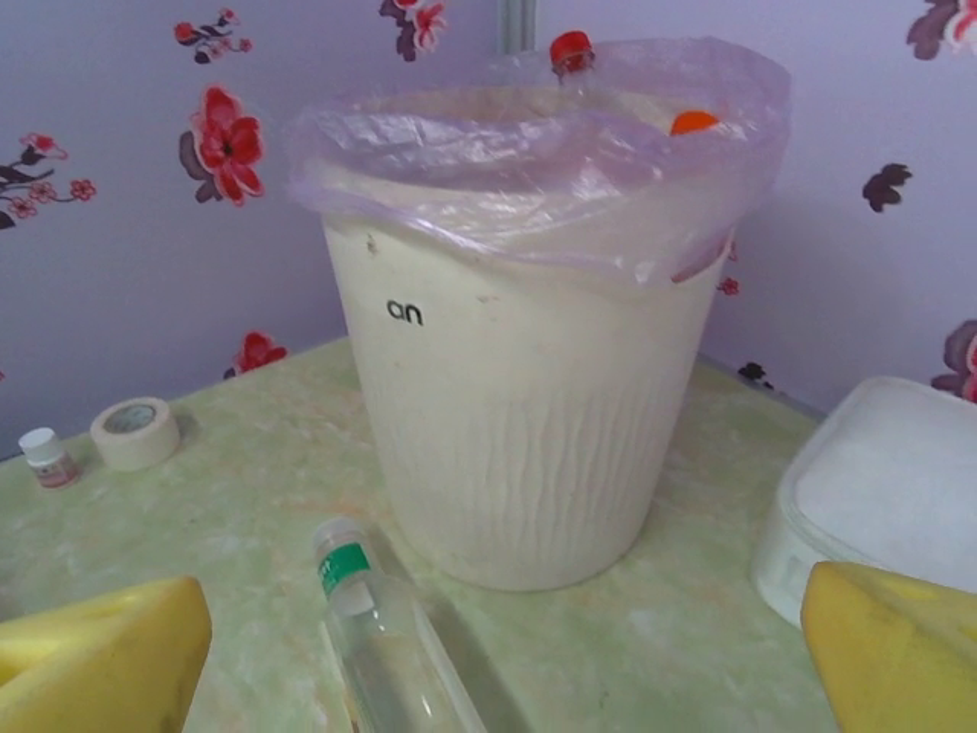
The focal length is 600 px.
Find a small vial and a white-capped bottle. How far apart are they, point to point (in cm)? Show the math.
Small vial: pixel (52, 464), depth ≈ 50.8 cm
White-capped bottle: pixel (402, 680), depth ≈ 37.8 cm
Difference in the image plane ≈ 34.2 cm
Depth difference = 50.8 - 37.8 = 13.0 cm
Distance = √(difference in the image plane² + depth difference²) = √(34.2² + 13.0²) = 36.6 cm
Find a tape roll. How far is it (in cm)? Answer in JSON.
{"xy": [138, 434], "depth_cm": 52.4}
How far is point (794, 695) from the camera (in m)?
0.37
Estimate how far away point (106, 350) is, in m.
0.64
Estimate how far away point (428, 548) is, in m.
0.44
